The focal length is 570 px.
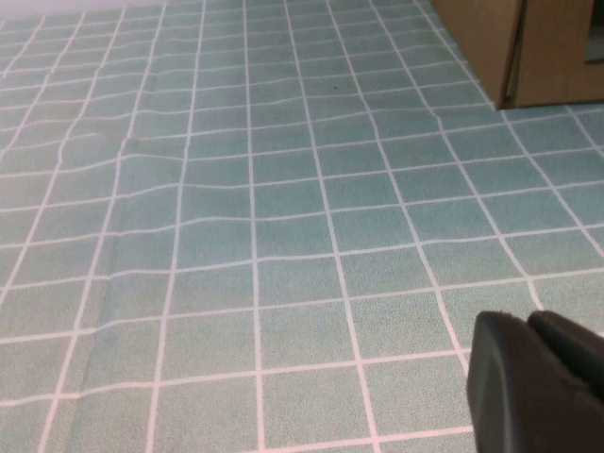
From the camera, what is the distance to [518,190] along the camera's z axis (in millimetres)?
375

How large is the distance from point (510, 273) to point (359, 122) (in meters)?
0.19

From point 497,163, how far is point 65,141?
1.092ft

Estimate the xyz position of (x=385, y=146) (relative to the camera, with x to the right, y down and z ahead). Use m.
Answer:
(0.066, -0.065, 0.425)

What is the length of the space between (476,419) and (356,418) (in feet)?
0.49

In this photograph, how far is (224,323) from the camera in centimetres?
30.4

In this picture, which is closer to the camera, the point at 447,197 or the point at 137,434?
the point at 137,434

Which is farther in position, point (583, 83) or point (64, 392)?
point (583, 83)

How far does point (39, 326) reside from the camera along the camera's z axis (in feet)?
1.02

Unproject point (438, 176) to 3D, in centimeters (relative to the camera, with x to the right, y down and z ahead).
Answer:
(9.8, -4.0, 39.3)

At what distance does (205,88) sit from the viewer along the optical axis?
521mm

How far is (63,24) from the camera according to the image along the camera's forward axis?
67.3 cm

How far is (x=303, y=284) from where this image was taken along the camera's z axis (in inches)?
12.67

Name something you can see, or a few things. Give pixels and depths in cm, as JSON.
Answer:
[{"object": "box", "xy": [515, 48], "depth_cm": 42.0}]

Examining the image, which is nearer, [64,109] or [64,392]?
[64,392]

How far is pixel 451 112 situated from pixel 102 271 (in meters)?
0.29

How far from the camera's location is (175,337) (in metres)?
0.30

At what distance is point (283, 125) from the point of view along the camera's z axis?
18.10 inches
